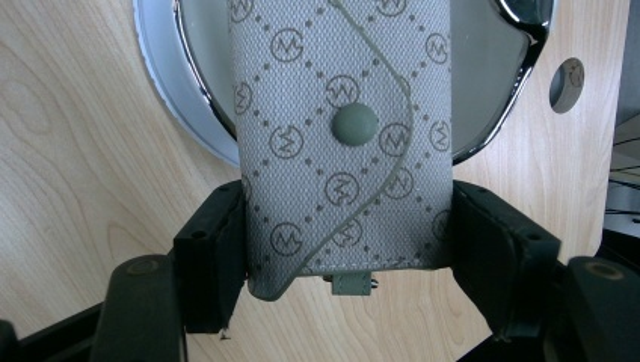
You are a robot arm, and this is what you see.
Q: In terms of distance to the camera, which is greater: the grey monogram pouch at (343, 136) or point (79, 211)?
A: point (79, 211)
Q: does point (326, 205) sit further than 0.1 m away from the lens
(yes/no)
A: no
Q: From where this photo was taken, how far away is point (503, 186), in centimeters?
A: 30.1 cm
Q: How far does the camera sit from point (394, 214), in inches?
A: 3.1 in
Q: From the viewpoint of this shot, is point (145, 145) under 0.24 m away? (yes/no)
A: yes
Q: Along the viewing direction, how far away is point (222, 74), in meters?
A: 0.116 m
